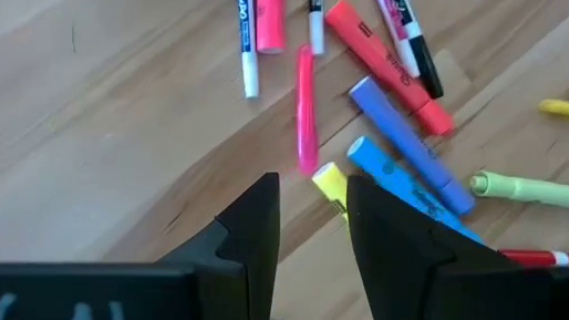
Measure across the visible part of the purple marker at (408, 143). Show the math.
Physical size ≈ 12.0 cm
Edge pixels: (357, 83), (467, 212)
Size in pixels = √((467 - 357)² + (212 - 83)²) = 170 px
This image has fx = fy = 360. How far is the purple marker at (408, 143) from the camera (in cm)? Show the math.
Depth = focal length × physical size / size in pixels = 360 × 12.0 / 170 = 25.4 cm
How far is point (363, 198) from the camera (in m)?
0.09
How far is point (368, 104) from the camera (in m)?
0.24
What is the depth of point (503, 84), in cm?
27.8
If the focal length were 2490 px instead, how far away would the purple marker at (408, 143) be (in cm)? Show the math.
Depth = focal length × physical size / size in pixels = 2490 × 12.0 / 170 = 175.8 cm
